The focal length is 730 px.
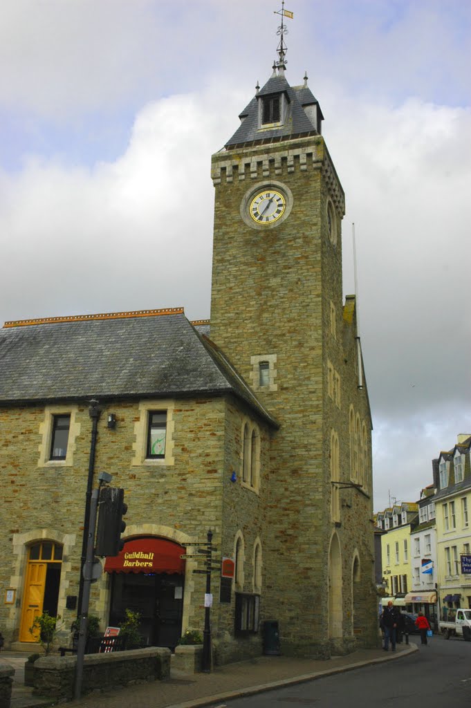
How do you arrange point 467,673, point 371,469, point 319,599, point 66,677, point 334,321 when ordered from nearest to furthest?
1. point 66,677
2. point 467,673
3. point 319,599
4. point 334,321
5. point 371,469

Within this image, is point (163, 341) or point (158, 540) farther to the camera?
point (163, 341)

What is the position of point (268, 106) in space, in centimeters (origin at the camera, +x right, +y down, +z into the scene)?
(138, -1032, 3039)

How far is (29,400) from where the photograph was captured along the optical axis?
2227 centimetres

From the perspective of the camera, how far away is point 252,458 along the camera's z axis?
2327 cm

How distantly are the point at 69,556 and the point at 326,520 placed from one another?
27.3ft

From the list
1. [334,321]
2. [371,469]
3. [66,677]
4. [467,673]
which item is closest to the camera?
[66,677]

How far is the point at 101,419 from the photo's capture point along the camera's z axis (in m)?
21.7

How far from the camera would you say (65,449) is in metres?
22.0

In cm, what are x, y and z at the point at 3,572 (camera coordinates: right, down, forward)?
(-671, 632, 2109)

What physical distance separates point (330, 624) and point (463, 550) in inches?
1125

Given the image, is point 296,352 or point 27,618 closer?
point 27,618

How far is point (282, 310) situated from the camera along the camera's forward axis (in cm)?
2612

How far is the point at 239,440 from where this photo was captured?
71.5 feet

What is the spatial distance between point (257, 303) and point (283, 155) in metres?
6.11

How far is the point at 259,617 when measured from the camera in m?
22.5

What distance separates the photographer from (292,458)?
24.3 metres

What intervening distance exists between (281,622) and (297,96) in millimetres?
21359

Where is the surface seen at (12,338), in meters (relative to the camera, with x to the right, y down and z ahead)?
(-8.06, -0.56, 26.44)

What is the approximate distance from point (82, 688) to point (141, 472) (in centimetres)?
874

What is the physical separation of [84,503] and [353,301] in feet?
53.6

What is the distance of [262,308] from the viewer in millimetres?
26375

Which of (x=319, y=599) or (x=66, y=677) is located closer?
(x=66, y=677)
